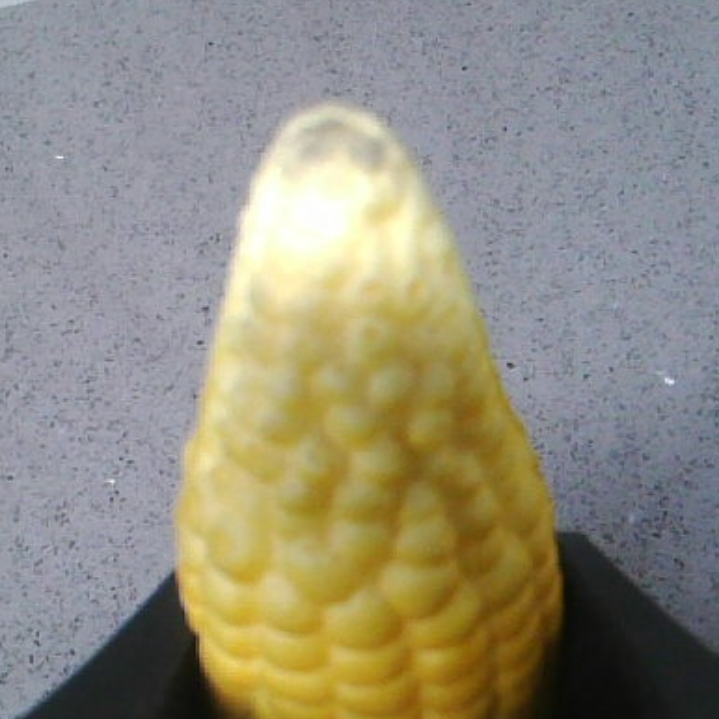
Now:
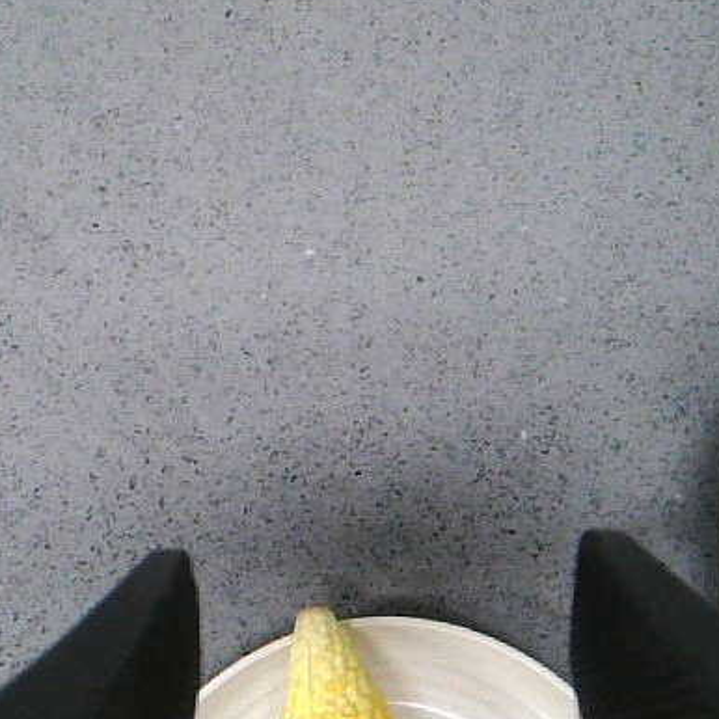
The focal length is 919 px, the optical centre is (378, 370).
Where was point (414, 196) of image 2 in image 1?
[500, 284]
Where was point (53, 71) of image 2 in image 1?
[160, 208]
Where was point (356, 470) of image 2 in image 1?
hidden
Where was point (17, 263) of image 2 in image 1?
[131, 384]
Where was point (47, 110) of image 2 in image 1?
[155, 243]
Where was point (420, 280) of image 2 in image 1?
[510, 366]
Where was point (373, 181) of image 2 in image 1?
hidden
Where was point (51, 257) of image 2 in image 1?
[160, 376]
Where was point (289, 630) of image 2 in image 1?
out of view
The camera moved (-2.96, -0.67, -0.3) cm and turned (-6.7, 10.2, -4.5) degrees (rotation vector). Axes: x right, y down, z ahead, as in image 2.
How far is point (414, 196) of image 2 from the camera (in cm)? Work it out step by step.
Same point in image 1: (500, 284)
Lens distortion: small
With the camera's turn undone = (500, 284) rotated by (6.7, -10.2, 4.5) degrees = (347, 178)
Shift in x = 347 - 414 = -67 px
Pixels from centre = 347 - 378 = -31 px
Depth = (focal length * move right - pixels from centre * move ahead) / shift = (919 * (-2.96) - (-31) * (-0.3)) / (-67) = (-2720.24 - 9.3) / (-67) = -2729.54 / (-67) = 40.7 cm
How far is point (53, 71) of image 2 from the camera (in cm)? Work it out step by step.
Same point in image 1: (160, 208)
Lens distortion: small
With the camera's turn undone = (160, 208) rotated by (6.7, -10.2, 4.5) degrees = (-13, 55)
Shift in x = -13 - 53 = -66 px
Pixels from centre = -13 - 378 = -391 px
Depth = (focal length * move right - pixels from centre * move ahead) / shift = (919 * (-2.96) - (-391) * (-0.3)) / (-66) = (-2720.24 - 117.3) / (-66) = -2837.54 / (-66) = 43.0 cm
